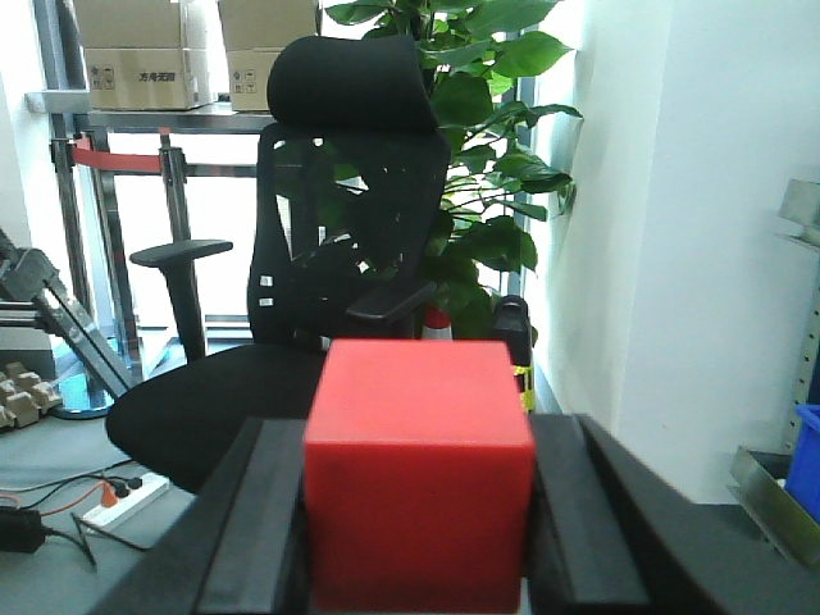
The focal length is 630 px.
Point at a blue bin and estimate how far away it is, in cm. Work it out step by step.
Position in the image: (809, 450)
Opposite edges: (802, 405), (802, 506)
Size in pixels = 506 - 405 = 101 px
Real size: about 17.8 cm
Depth = focal length * real size / size in pixels = 630 * 17.8 / 101 = 111.0 cm
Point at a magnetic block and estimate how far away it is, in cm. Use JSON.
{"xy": [418, 474], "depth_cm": 8.3}
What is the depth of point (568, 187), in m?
1.743
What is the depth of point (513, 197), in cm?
178.8
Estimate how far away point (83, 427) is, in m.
2.005
